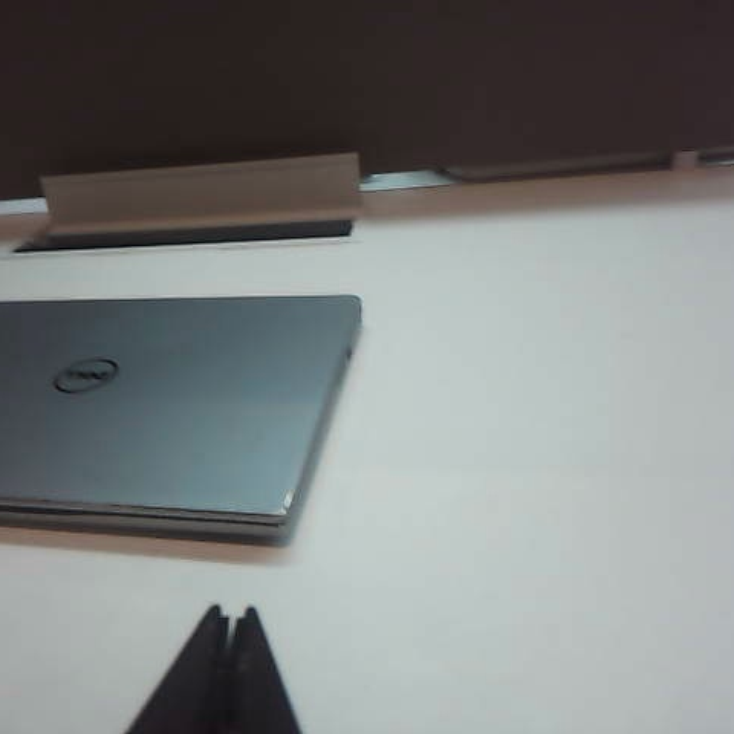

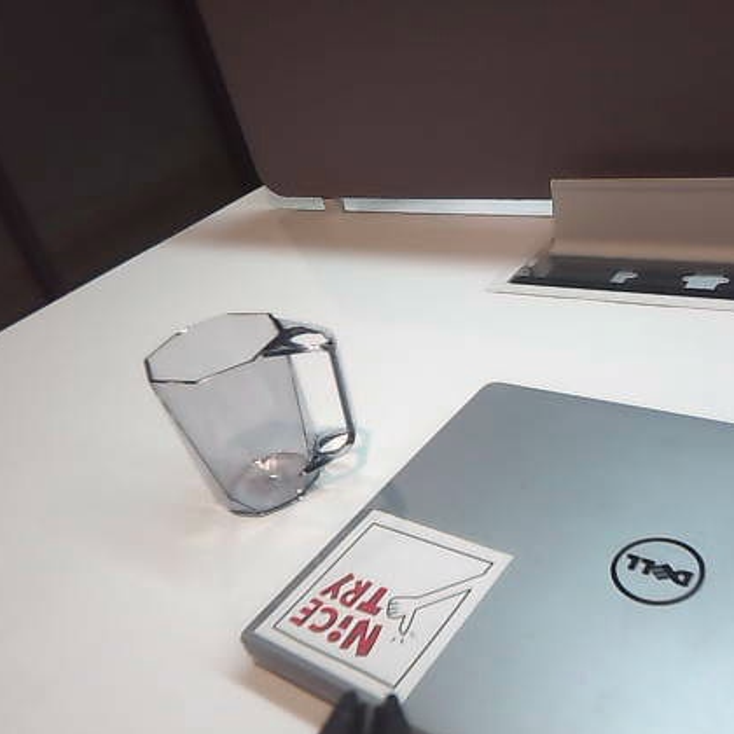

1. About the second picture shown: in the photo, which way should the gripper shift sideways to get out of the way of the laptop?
left
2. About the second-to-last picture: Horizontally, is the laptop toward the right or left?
left
